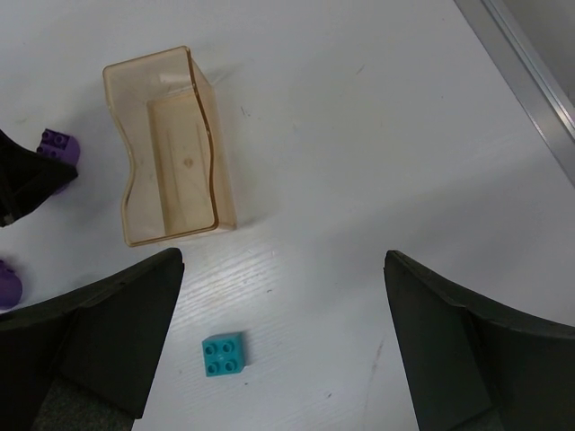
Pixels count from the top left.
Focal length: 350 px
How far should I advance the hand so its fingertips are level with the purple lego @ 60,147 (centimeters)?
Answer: About 19.1 centimeters
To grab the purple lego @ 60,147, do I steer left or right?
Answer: Left
